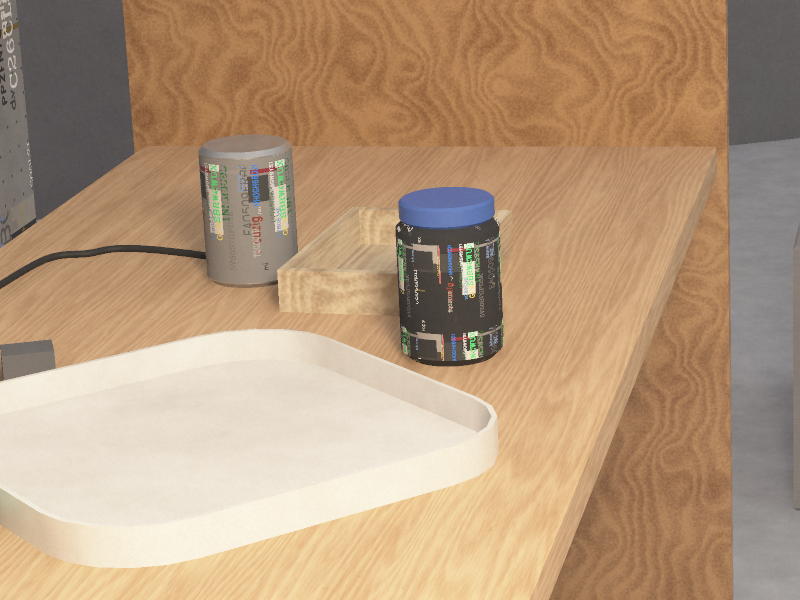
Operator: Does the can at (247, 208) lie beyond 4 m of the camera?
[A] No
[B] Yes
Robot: A
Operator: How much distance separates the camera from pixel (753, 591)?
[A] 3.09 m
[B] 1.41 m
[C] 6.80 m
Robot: A
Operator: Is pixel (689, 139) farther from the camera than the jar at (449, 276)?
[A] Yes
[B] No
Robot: A
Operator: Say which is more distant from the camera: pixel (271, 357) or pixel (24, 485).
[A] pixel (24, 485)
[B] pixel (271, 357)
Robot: B
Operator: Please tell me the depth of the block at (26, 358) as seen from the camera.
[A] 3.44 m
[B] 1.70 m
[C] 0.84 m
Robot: B
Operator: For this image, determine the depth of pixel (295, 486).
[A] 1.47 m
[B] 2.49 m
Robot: A
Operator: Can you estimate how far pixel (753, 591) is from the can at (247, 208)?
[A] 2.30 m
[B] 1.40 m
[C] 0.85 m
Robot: B
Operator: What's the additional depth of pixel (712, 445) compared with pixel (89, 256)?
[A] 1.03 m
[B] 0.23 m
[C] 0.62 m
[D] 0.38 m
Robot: D
